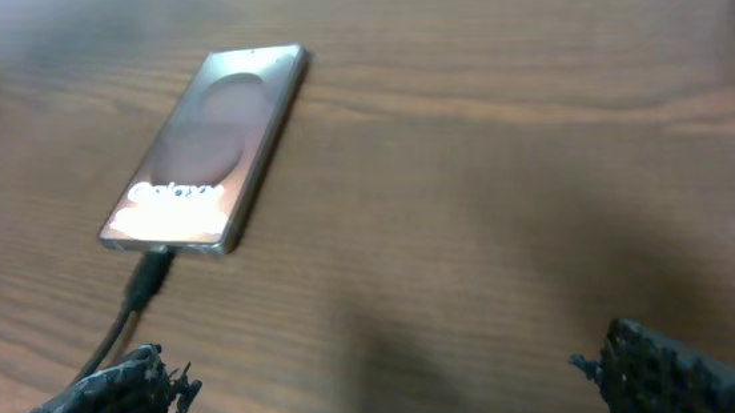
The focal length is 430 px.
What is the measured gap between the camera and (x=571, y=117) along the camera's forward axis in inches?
8.74

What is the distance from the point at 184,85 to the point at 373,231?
0.191m

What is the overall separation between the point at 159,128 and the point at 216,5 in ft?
0.495

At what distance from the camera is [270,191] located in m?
0.227

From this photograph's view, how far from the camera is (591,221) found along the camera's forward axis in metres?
0.184

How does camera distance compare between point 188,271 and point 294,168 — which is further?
point 294,168

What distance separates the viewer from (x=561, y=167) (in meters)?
0.204

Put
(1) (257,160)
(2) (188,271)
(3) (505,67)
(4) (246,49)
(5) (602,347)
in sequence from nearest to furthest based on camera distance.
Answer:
(5) (602,347)
(2) (188,271)
(1) (257,160)
(3) (505,67)
(4) (246,49)

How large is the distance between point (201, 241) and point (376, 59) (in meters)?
0.161

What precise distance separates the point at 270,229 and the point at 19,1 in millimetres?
457

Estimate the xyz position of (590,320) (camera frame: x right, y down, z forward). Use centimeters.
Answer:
(8.3, 4.2, 15.9)

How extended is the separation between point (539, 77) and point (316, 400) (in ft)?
0.672

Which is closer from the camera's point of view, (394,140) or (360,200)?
(360,200)

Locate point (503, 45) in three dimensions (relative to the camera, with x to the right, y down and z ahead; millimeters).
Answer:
(84, -99, 267)

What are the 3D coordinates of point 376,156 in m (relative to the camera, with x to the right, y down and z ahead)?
(0.005, -0.026, 0.229)

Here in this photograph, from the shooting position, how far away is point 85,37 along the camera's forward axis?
0.376 metres

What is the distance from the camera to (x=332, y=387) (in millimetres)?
161

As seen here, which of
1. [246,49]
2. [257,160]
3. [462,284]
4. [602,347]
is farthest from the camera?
[246,49]

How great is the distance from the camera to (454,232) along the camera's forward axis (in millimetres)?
192

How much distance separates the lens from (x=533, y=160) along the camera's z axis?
209 millimetres

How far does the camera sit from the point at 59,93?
1.076 feet

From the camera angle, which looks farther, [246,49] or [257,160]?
[246,49]

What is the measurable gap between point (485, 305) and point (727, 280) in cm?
9.0
